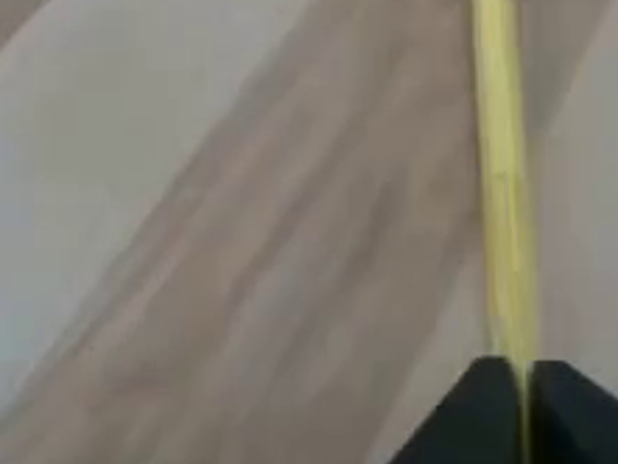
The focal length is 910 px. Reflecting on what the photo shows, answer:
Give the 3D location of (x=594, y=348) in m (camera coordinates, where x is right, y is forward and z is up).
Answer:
(0.036, 0.110, -0.015)

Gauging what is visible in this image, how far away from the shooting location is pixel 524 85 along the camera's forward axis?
0.134m

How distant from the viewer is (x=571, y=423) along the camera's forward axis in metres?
0.083

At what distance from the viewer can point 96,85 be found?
151mm

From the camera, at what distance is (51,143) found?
0.476 feet

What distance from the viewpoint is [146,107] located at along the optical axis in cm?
14.7

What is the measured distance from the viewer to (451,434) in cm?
8.1

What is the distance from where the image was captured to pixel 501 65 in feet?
0.451

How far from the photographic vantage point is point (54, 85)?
0.152 metres

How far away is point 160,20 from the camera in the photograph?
15.7 centimetres
